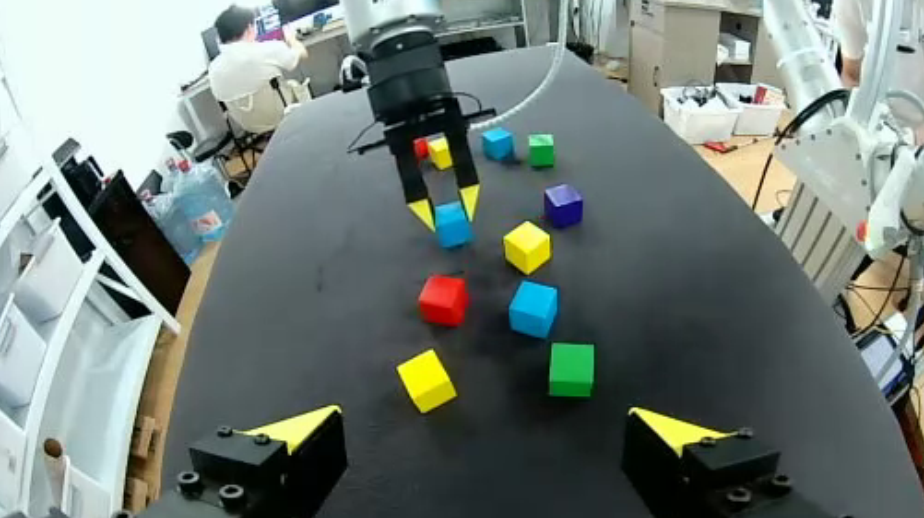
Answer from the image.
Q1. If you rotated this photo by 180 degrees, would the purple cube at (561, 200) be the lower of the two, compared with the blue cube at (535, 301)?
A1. yes

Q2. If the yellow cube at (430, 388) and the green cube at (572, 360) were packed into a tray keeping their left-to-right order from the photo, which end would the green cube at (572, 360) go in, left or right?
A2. right

